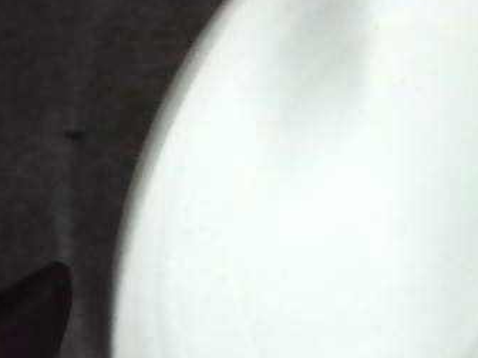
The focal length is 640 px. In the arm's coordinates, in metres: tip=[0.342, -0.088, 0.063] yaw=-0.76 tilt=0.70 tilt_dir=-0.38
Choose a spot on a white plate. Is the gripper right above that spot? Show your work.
White plate: at (401, 121)
Where the gripper would land: (219, 233)
Offset right in the image ≈ 0.061 m
Offset up in the image ≈ 0.022 m
Image right, in the arm's axes = (cos(yaw), sin(yaw)) = (cos(-0.76), sin(-0.76)) = (0.725, -0.689)
Image up, in the arm's axes = (-sin(yaw), cos(yaw)) = (0.689, 0.725)
Move = offset right × image right + offset up × image up = 0.061 × (0.725, -0.689) + 0.022 × (0.689, 0.725) = (0.059, -0.026) m
Goal = tip + move = (0.342, -0.088) + (0.059, -0.026) = (0.401, -0.114) m
Distance to move = √(0.059² + (-0.026)²) = 0.064 m
Lined up (within 0.02 m)? 0.064 ≥ 0.02, so no
